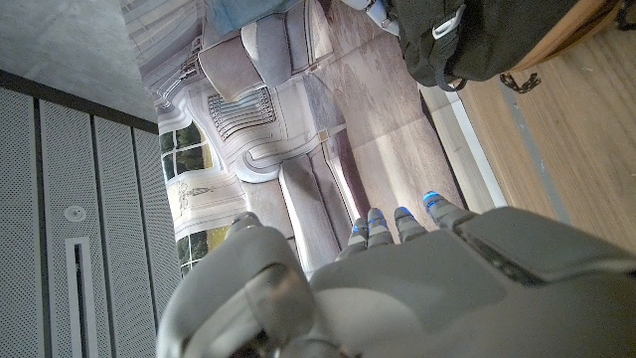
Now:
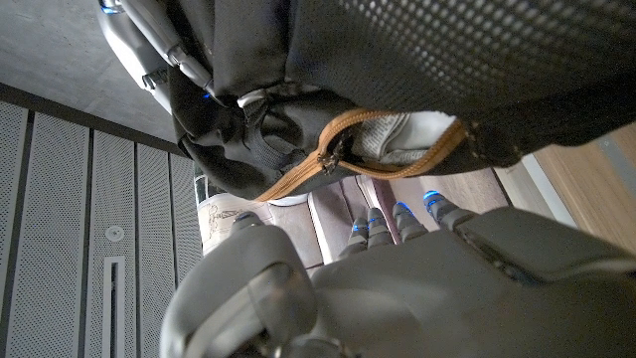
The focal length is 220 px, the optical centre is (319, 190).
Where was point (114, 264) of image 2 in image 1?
[77, 245]
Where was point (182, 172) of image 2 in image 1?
[147, 149]
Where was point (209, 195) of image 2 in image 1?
[178, 172]
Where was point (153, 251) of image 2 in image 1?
[121, 231]
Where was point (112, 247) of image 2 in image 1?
[73, 227]
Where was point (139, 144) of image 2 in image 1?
[96, 117]
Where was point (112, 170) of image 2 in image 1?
[66, 145]
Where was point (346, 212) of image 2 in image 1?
[315, 187]
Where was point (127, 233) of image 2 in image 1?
[90, 213]
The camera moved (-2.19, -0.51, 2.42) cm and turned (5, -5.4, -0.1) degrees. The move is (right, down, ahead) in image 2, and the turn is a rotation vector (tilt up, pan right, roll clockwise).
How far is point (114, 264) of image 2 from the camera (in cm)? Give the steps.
Same point in image 1: (77, 245)
Lens distortion: small
Without the rotation = (77, 245) rotated by (-5, 5.4, 0.1) degrees = (114, 259)
Shift in y = 259 - 264 = -5 px, too small to triangulate
Estimated depth ≈ 104.5 cm
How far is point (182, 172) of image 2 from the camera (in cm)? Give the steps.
Same point in image 1: (147, 149)
Lens distortion: small
Without the rotation = (147, 149) rotated by (-5, 5.4, 0.1) degrees = (180, 170)
Shift in x = 180 - 182 = -2 px, too small to triangulate
Estimated depth ≈ 151.9 cm
